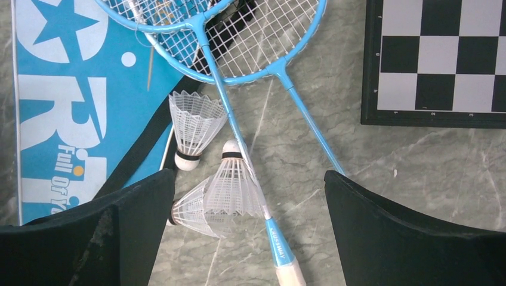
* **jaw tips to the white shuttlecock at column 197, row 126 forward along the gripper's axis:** 81 mm
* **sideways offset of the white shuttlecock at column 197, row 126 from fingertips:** left: 49 mm
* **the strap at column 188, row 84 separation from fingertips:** 163 mm
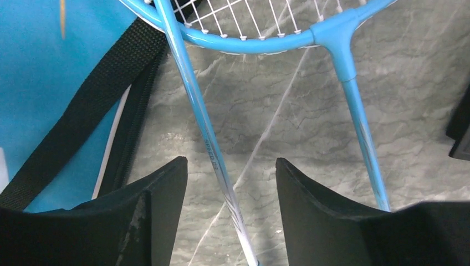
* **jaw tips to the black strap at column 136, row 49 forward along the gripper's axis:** 34 mm
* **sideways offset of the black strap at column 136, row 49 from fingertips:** left: 50 mm
